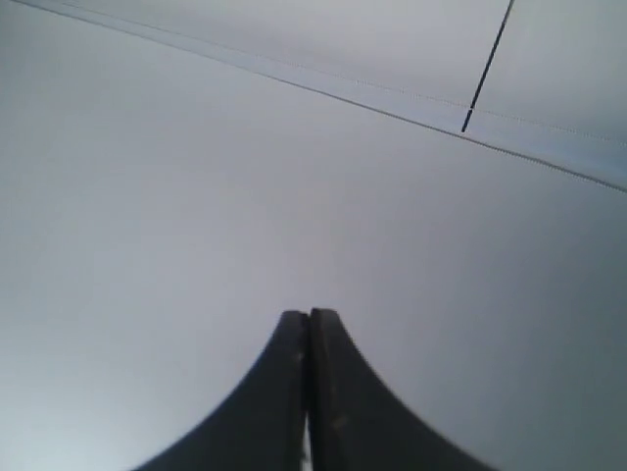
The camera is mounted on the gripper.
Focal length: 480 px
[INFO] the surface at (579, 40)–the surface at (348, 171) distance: 0.431 m
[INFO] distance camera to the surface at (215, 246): 0.830 m
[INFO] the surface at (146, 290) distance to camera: 0.813 m
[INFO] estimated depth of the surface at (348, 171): 0.865 m
